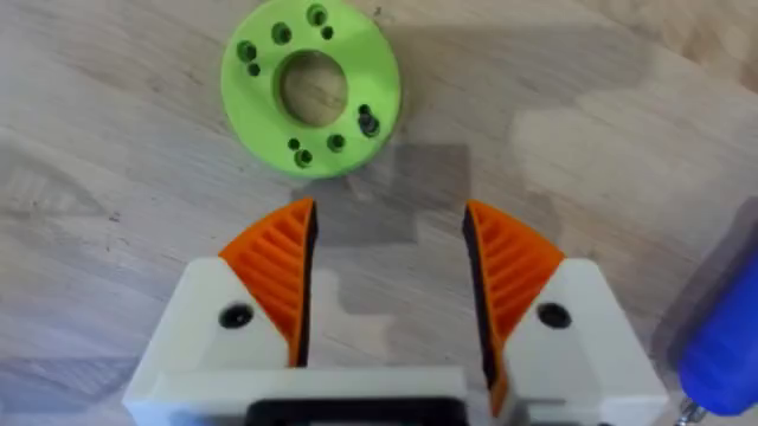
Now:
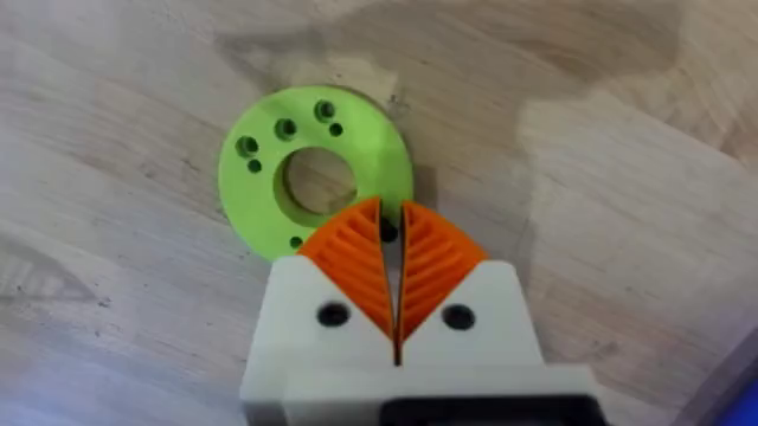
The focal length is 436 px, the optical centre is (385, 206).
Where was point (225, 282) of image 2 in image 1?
[227, 194]
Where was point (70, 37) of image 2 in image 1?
out of view
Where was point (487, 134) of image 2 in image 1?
[467, 44]
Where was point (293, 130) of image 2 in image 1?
[288, 35]
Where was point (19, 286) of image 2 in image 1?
[35, 202]
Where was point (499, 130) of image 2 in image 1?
[478, 40]
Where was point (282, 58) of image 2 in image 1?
out of view
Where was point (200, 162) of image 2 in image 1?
[203, 76]
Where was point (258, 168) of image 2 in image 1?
[257, 72]
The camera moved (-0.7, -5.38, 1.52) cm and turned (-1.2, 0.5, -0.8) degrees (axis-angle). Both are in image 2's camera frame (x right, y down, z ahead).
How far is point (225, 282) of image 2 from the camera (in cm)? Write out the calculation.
Match in image 1: (227, 194)
Lens distortion: small
Corrected for the turn = (227, 194) rotated by (1.2, -0.5, 0.8) degrees = (223, 183)
Disparity in y = 183 - 282 = -99 px
Pixels from centre = 183 - 206 = -23 px
Depth = (focal length * move down - pixels from centre * move ahead) / disparity = (436 * (-5.38) - (-23) * 1.52) / (-99) = (-2345.68 - (-34.96)) / (-99) = -2310.72 / (-99) = 23.3 cm
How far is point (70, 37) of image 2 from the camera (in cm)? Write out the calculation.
Match in image 1: out of view, so can't triangulate
Estimated depth ~ 20.0 cm
